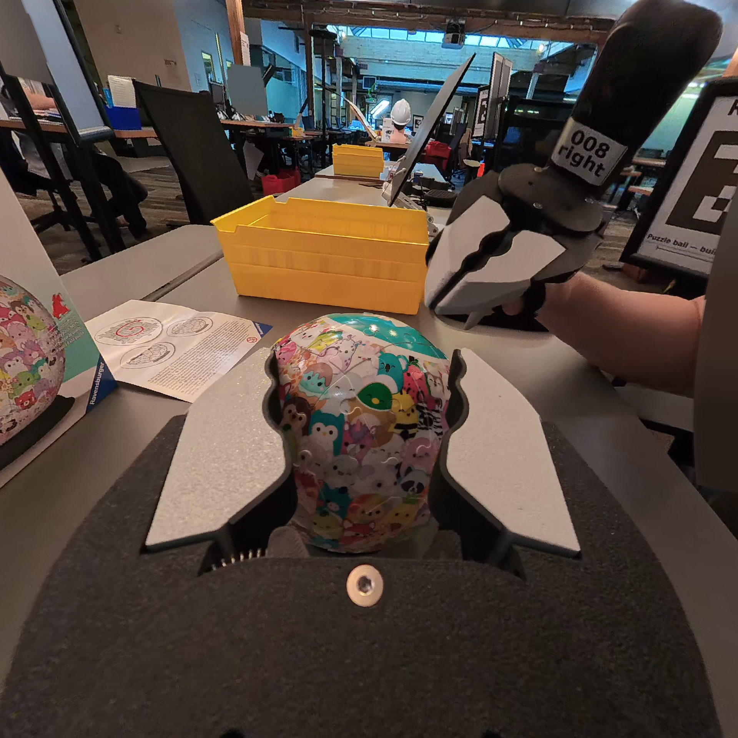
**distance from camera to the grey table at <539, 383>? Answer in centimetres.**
33.9

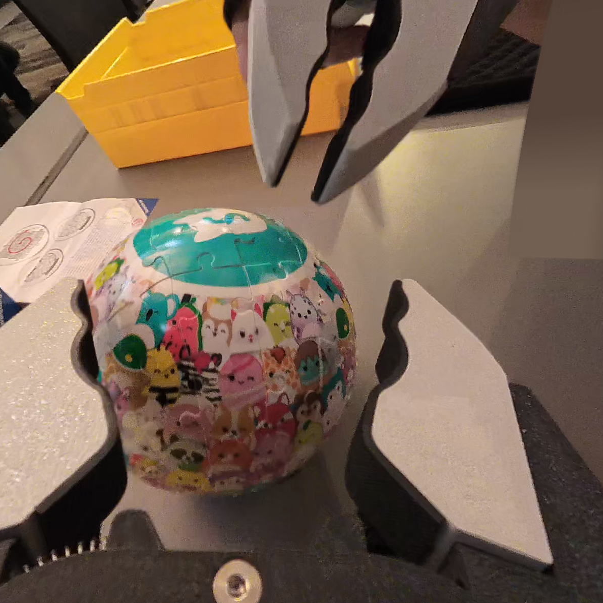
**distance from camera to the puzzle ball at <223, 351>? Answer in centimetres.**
12.6

